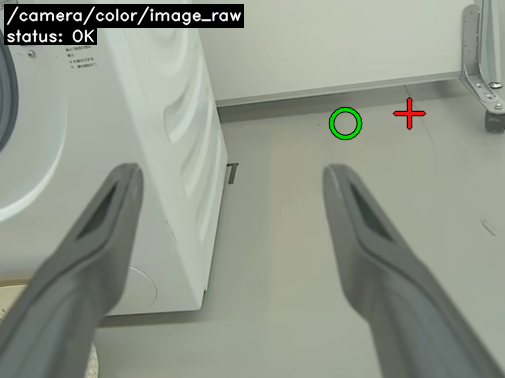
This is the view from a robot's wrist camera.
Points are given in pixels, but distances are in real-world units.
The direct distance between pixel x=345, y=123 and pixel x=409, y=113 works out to 15.6 centimeters.
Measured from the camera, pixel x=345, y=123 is 119.0 centimeters away.
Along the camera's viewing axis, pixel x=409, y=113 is 118.1 centimeters out.
